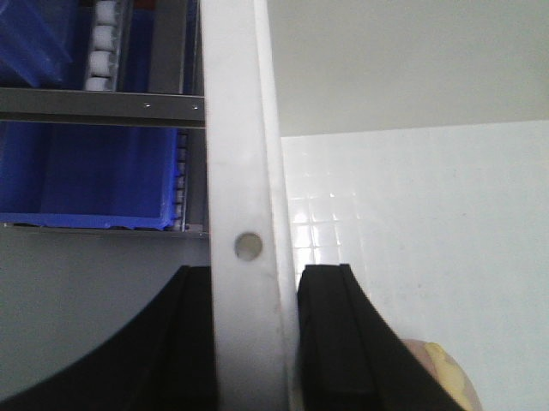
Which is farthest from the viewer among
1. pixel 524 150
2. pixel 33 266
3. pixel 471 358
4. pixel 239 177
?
pixel 33 266

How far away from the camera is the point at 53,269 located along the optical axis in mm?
1016

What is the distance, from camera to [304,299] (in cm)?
9.7

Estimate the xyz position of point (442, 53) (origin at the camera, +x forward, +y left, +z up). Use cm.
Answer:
(25.1, -10.5, 7.9)

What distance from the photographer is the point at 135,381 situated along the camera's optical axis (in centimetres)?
6.7

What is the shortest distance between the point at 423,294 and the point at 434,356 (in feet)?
0.182

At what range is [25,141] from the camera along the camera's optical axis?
90.8 centimetres

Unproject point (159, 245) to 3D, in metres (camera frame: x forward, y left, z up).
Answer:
(1.024, 0.255, -0.141)

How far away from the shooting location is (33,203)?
37.07 inches

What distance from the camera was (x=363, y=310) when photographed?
0.302 ft

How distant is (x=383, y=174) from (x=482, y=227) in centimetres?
8.4

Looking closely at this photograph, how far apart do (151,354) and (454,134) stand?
0.328m

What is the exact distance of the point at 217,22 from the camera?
0.098 m

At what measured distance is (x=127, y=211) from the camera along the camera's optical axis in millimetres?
932

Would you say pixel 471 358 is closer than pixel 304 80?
No

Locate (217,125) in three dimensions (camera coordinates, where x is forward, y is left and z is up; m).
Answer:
(0.094, 0.010, 0.014)

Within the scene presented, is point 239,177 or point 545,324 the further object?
point 545,324

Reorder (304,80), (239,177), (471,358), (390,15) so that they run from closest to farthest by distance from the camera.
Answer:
(239,177), (390,15), (304,80), (471,358)

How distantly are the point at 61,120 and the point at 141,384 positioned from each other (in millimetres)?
475

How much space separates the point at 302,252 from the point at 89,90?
30.1cm

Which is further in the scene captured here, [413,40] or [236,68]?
[413,40]

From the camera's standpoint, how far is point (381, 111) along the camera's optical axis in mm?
311

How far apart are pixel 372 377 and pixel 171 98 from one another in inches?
16.23
